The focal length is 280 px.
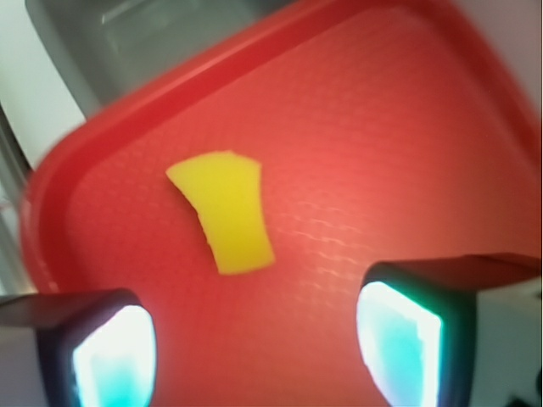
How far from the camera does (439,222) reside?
0.510ft

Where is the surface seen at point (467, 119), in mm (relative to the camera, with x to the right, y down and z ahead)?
(130, -55, 165)

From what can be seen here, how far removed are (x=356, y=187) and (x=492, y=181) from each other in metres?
0.087

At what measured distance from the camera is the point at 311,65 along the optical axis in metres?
0.166

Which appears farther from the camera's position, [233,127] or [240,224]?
[233,127]

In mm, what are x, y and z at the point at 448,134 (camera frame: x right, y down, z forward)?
(115, -44, 163)

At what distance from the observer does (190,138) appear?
15.8cm

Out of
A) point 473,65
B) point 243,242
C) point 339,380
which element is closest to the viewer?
point 243,242

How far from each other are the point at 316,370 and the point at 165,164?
0.137 m

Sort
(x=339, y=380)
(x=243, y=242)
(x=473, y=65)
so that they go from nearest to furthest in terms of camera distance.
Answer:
(x=243, y=242) < (x=339, y=380) < (x=473, y=65)

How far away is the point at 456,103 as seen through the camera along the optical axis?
0.166 m

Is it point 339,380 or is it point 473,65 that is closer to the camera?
point 339,380

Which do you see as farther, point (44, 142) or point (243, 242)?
point (44, 142)

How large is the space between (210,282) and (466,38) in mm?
220

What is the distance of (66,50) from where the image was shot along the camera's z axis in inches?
6.55

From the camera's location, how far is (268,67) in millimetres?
165

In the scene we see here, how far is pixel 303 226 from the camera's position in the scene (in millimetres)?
153

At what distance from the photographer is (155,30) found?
0.584 ft

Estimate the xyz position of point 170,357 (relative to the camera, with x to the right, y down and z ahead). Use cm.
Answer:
(-4.5, 7.8, 14.2)

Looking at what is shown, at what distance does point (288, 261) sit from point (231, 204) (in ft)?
0.163

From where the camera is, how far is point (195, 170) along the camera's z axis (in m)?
0.124

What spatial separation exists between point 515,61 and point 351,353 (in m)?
0.220
